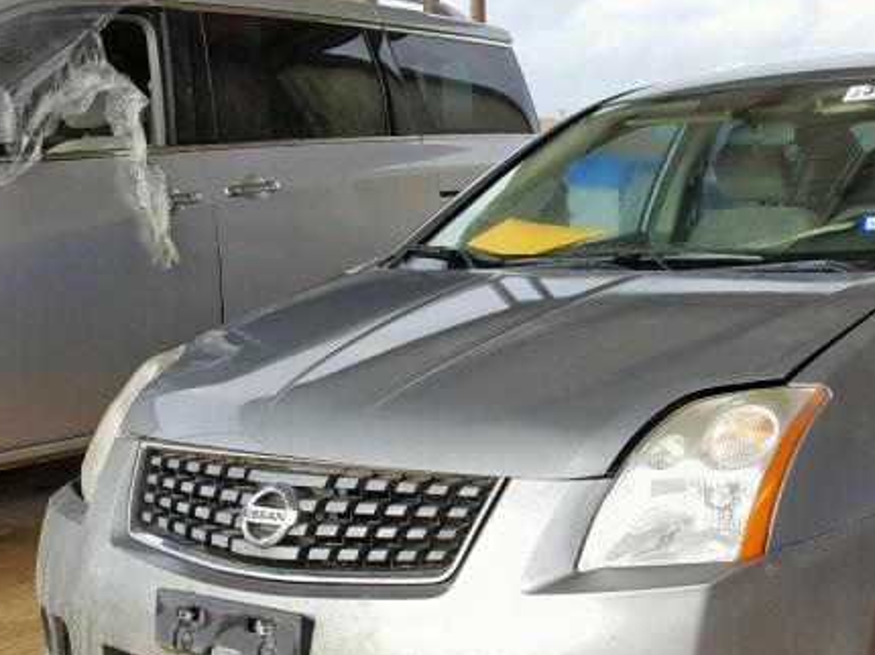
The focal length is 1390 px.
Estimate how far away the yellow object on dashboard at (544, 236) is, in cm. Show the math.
Opposite edges: (473, 236), (603, 236)
True size ~ 32.2 cm
Apparent size = 603 - 473 = 130 px
Distance = focal length * true size / apparent size = 1390 * 32.2 / 130 = 344.3 cm
